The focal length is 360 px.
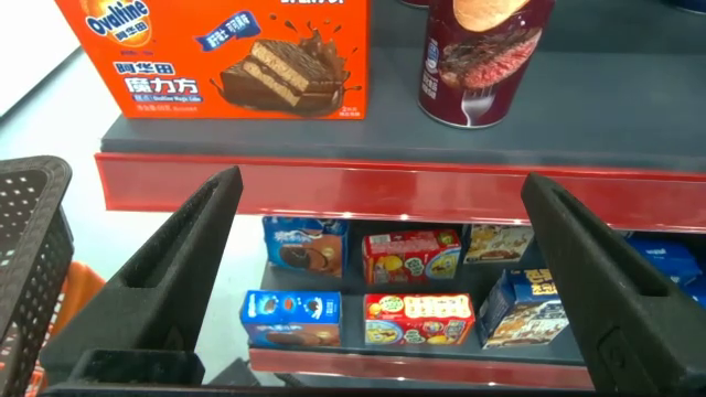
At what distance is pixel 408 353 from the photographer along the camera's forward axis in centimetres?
51.7

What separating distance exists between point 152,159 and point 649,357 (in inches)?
10.16

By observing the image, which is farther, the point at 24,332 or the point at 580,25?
the point at 580,25

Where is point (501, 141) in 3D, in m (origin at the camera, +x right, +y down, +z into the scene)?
(0.097, -0.040, 0.234)

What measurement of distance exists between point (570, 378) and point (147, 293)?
608 millimetres

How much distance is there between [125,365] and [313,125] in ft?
0.666

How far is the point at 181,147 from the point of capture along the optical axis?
0.785 ft

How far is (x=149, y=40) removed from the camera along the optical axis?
0.697 feet

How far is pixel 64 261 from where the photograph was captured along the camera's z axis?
31.5 cm

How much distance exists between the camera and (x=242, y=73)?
22.6cm

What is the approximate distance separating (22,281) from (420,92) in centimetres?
29.9

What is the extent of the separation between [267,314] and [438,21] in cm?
40.4

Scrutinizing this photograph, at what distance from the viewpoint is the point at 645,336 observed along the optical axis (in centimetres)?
7.1

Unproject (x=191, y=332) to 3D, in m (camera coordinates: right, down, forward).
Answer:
(-0.040, 0.032, 0.090)

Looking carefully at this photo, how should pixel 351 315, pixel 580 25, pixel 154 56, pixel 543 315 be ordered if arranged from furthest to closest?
pixel 351 315 → pixel 543 315 → pixel 580 25 → pixel 154 56

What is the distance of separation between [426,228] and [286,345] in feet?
0.903

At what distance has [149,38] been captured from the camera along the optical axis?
0.695 feet

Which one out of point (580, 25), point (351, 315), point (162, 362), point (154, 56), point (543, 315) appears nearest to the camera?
point (162, 362)

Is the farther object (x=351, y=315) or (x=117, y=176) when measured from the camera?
(x=351, y=315)

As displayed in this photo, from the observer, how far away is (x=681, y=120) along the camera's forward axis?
0.246 m

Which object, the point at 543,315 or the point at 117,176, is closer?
the point at 117,176

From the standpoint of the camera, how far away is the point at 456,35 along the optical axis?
206mm

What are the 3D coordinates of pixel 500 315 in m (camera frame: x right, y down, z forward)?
(0.190, 0.145, 0.462)
